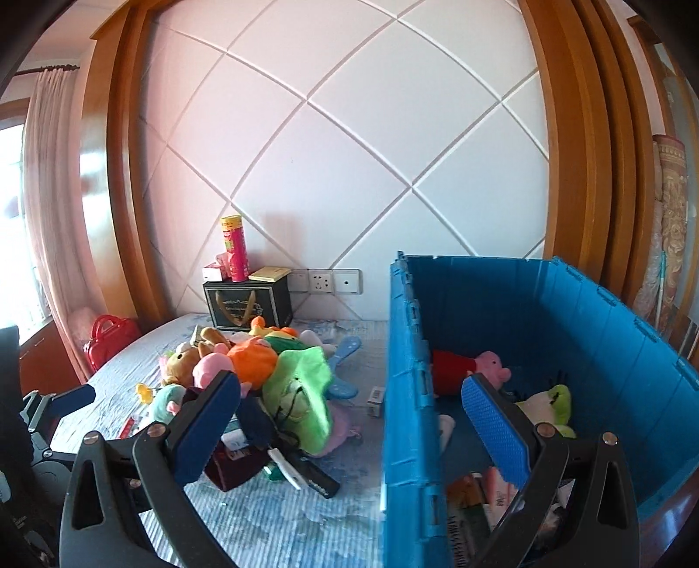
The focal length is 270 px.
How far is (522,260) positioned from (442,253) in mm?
292

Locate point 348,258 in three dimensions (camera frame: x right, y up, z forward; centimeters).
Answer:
(0.0, 11.7, 83.9)

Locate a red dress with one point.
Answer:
[467, 372]

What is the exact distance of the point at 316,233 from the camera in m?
0.822

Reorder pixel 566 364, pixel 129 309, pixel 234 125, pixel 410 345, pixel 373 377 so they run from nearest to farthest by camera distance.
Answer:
pixel 410 345, pixel 566 364, pixel 373 377, pixel 234 125, pixel 129 309

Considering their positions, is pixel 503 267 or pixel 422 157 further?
pixel 422 157

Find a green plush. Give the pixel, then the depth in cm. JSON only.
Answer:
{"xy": [548, 403], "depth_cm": 34.5}

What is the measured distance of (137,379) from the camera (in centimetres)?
61.3

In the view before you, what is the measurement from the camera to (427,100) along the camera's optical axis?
0.600 m

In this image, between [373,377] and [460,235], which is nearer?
[373,377]

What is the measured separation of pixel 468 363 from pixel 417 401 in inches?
16.31

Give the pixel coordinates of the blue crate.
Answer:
[612, 376]

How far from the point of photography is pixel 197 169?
782 millimetres

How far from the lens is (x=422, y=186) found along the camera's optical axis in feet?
2.338

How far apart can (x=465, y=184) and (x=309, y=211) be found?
480mm

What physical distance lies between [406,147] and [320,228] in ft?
1.189

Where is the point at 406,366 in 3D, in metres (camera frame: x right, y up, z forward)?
(0.052, -0.064, 0.233)

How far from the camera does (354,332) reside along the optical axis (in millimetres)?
839

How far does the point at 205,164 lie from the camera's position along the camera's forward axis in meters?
0.770

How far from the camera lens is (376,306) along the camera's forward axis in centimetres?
88.9
